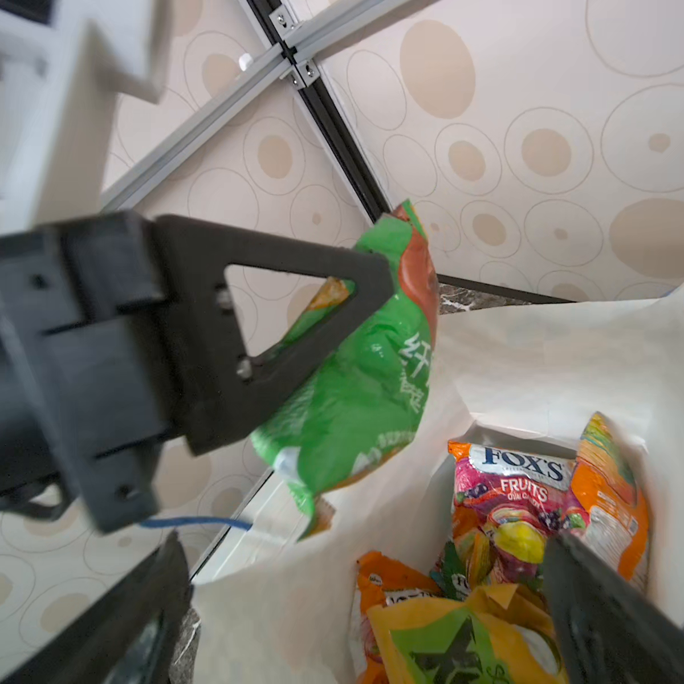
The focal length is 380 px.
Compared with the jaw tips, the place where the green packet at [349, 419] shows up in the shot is higher.
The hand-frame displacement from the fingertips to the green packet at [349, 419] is 0.5 cm left, 0.5 cm up and 4.4 cm forward.
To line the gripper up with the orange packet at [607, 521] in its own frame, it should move 18.2 cm right and 15.8 cm down.
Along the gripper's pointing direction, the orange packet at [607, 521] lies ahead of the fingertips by 13.6 cm.
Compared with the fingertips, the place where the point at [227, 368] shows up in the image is higher.
